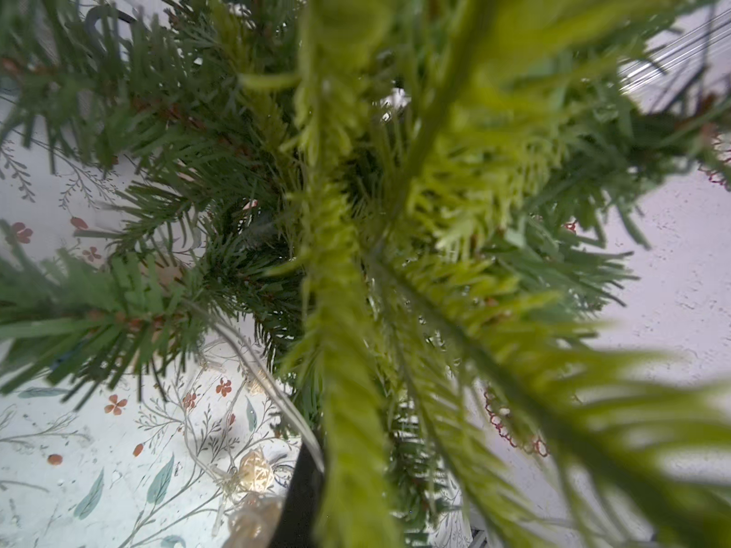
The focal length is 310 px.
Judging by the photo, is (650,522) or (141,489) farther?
(141,489)

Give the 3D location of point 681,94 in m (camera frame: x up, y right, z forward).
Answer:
(0.040, 0.074, 0.081)

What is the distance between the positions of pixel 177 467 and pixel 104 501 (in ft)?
0.160

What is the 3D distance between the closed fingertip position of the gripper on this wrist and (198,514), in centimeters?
22.2

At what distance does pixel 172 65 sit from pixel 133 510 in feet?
0.867

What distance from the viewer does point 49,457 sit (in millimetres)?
171

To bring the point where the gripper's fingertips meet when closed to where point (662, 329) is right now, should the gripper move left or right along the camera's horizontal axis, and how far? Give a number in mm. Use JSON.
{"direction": "right", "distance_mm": 551}

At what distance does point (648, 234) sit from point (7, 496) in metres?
0.921

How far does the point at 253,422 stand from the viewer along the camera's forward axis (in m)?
0.294

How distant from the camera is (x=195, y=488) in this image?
0.767ft

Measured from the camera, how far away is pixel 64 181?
0.732 feet

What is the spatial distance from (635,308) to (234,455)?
74.4cm

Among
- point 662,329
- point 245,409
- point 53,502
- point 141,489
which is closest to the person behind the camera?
point 53,502

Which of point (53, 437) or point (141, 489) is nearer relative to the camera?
point (53, 437)

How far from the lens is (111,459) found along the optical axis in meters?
0.196

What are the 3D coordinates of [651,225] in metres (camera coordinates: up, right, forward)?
(0.088, 0.546, 0.659)

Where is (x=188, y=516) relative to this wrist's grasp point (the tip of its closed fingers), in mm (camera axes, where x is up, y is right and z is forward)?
(-126, -126, 128)

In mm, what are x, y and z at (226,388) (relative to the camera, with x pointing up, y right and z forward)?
(-104, -135, 283)

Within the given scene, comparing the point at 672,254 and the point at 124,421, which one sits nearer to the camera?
the point at 124,421

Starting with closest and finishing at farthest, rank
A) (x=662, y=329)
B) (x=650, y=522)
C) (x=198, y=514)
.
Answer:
(x=650, y=522), (x=198, y=514), (x=662, y=329)

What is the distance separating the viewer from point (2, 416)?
16.0cm

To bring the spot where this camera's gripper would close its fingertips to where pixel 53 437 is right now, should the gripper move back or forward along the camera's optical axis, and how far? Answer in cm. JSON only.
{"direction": "forward", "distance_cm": 8.0}

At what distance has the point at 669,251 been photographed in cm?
64.1

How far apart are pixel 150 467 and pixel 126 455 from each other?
20 millimetres

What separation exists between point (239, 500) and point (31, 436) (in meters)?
0.162

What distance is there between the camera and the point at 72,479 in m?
0.177

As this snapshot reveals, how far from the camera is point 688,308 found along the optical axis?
62.1cm
